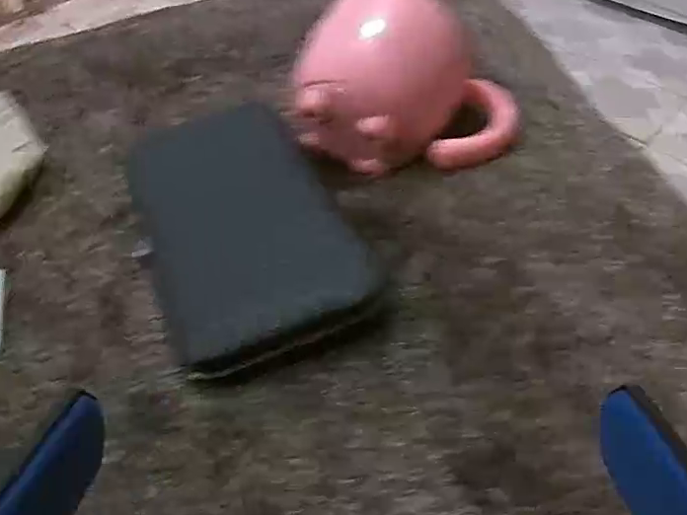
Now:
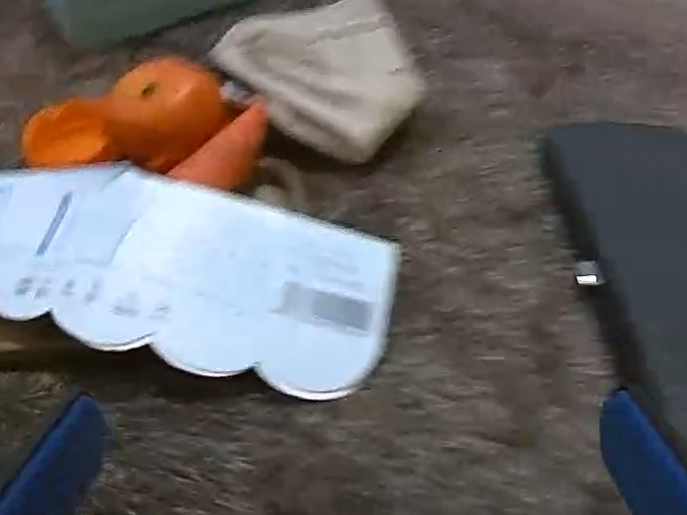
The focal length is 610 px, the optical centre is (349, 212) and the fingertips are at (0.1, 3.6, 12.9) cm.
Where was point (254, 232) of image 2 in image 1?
out of view
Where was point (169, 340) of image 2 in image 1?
out of view
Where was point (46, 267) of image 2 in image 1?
out of view
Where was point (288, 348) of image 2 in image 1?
out of view
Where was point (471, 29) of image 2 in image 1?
[97, 89]
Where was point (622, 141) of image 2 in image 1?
[191, 135]
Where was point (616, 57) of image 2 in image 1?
[220, 63]
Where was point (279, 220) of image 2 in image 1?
out of view
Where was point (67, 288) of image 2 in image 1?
out of view
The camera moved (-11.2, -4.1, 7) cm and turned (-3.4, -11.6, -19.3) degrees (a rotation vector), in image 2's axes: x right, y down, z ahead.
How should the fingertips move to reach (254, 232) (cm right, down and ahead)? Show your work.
In image 1: out of view, so can't triangulate
Estimated depth ≈ 16.4 cm
Right of the camera = (x - centre x) * depth / focal length = (254 - 349) * 16.4 / 610 = -2.6 cm
Down from the camera = (y - centre y) * depth / focal length = (232 - 212) * 16.4 / 610 = 0.5 cm
Offset = (right, down, depth) - fingertips = (-2.6, 0.5, 16.4) - (0.1, 3.6, 12.9) = (-2.7, -3.1, 3.5) cm
Is that point where the fingertips would close? no
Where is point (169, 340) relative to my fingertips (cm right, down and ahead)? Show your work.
In image 1: out of view, so can't triangulate
Estimated depth ≈ 14.7 cm
Right of the camera ≈ -4.5 cm
Down from the camera ≈ 3.3 cm
Offset = (right, down, depth) - fingertips = (-4.5, 3.3, 14.7) - (0.1, 3.6, 12.9) = (-4.6, -0.3, 1.8) cm
Is that point where the fingertips would close? no
